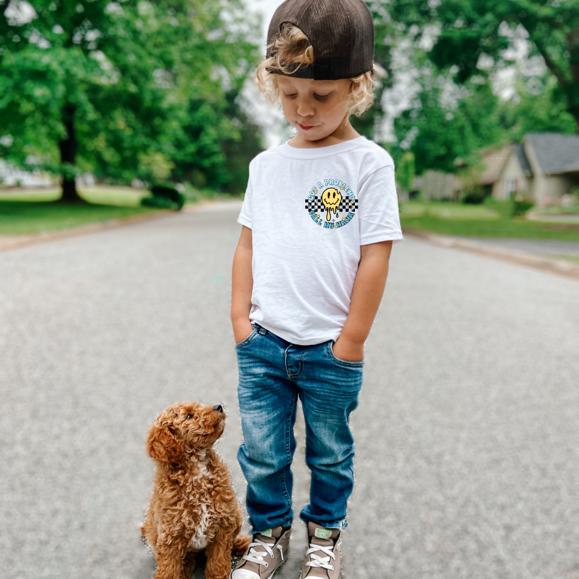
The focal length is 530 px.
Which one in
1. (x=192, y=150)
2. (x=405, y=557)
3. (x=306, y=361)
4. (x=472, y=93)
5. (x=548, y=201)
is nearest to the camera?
(x=306, y=361)

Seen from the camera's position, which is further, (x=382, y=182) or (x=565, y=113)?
(x=565, y=113)

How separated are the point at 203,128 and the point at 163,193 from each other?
2083 cm

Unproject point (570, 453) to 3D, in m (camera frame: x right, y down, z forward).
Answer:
(1.58, 0.92, 2.99)

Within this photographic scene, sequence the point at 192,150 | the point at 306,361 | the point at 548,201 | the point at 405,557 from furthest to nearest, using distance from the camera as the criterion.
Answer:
the point at 192,150 → the point at 548,201 → the point at 405,557 → the point at 306,361

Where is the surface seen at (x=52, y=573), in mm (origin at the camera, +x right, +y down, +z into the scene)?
(-902, 1082, 2033)

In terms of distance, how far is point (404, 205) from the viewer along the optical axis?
1.36 meters

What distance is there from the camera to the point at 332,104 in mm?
1160

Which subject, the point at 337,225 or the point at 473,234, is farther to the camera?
the point at 473,234

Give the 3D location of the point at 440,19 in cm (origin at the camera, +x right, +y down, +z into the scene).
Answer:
(404, -722, 1427)

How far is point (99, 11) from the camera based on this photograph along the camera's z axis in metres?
17.0

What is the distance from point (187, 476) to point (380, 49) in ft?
31.1

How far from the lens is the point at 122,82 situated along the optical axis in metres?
18.5

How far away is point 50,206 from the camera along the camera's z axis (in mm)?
21266

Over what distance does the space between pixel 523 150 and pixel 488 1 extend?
2483cm

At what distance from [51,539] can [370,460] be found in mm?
1608

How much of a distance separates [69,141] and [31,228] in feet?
37.8

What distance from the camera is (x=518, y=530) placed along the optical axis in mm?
2336

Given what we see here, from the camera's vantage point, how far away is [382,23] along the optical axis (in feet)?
38.7

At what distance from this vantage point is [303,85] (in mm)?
1133

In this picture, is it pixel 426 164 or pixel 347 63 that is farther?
pixel 426 164

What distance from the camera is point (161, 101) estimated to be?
20000mm

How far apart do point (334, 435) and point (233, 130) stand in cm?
3924
